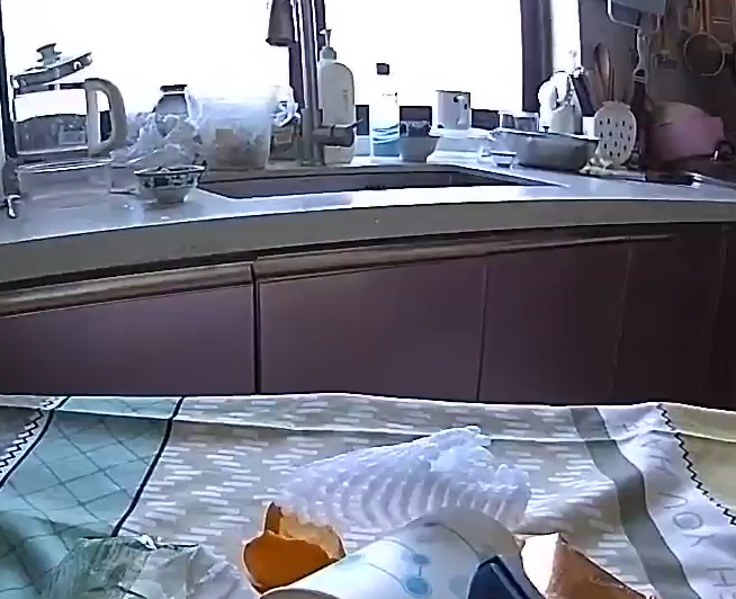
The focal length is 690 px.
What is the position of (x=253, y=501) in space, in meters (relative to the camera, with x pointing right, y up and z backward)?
(-0.060, -0.109, -0.359)

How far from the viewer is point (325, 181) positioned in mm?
1268

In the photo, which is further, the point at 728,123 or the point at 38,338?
the point at 728,123

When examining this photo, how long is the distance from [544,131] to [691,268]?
463mm

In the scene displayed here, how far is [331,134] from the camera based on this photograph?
1.322 metres

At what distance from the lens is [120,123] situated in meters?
1.090

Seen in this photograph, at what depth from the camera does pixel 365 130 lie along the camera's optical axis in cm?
142.4

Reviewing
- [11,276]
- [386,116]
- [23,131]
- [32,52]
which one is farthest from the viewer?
[386,116]

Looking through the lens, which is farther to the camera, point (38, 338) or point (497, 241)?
point (497, 241)

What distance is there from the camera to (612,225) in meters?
1.100

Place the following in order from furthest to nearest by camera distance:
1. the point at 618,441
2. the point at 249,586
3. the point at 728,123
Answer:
the point at 728,123
the point at 618,441
the point at 249,586

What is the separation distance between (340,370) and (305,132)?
606 mm

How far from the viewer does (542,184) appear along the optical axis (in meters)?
1.174

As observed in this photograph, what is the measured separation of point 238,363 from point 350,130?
2.312 ft

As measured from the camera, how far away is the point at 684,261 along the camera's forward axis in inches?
47.83

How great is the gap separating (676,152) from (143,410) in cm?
171.1

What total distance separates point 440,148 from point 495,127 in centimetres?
20.6

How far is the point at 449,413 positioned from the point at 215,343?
37.5cm

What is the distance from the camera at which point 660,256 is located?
3.819ft

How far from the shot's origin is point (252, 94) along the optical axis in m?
1.236

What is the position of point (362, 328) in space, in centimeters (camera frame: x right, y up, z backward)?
(-0.6, -3.5, -85.5)

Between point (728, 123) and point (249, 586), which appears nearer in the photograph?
point (249, 586)

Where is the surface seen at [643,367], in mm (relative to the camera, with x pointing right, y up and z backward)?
(513, -109, -1200)
